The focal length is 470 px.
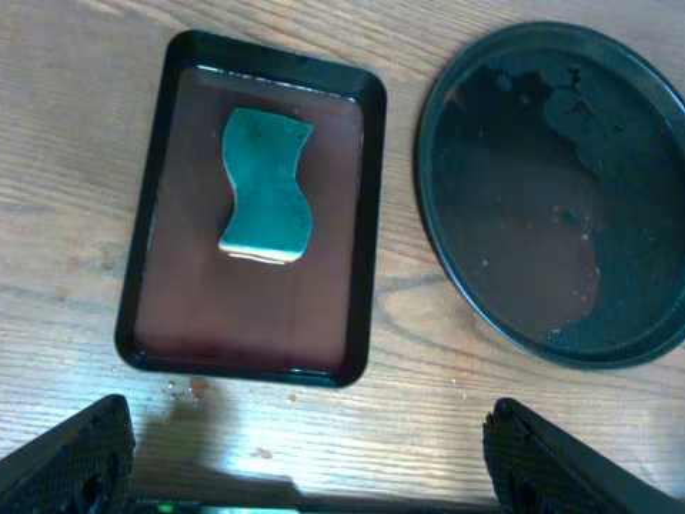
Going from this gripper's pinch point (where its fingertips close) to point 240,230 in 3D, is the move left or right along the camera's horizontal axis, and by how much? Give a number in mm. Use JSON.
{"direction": "left", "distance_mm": 72}

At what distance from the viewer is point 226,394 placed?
0.36 metres

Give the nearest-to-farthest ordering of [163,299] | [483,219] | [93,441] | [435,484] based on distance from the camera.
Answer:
[93,441] < [163,299] < [435,484] < [483,219]

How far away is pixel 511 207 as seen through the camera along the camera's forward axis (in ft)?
1.53

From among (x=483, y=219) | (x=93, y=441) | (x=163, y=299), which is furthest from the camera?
(x=483, y=219)

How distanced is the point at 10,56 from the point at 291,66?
0.23 meters

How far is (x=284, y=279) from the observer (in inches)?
15.43

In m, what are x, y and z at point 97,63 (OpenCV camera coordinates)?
(-0.206, -0.163, 0.375)

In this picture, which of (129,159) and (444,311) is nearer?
(129,159)

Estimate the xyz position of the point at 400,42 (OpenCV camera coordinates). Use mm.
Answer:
(57, -214, 467)

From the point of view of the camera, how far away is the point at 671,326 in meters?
0.49

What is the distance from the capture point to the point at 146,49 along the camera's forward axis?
0.39 m

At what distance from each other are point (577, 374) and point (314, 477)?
0.28 m

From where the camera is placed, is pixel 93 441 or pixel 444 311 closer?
pixel 93 441

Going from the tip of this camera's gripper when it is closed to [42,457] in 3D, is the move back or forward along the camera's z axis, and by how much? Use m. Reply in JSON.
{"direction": "back", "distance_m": 0.031}

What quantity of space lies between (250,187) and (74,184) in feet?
0.46

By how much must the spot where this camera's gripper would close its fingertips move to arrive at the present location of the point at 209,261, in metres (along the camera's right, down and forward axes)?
(-0.102, -0.030, 0.280)

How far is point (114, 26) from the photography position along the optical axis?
1.259ft

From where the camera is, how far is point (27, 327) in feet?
1.08

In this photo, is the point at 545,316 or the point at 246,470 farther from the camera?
the point at 545,316

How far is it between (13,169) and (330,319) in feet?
0.92

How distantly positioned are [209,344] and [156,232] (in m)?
0.10

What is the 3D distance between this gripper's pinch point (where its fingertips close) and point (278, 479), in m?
0.31

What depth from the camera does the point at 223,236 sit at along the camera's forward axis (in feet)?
1.15

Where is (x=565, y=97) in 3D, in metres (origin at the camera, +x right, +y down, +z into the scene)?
(0.235, -0.169, 0.506)

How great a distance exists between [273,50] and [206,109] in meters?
0.08

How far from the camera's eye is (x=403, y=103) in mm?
458
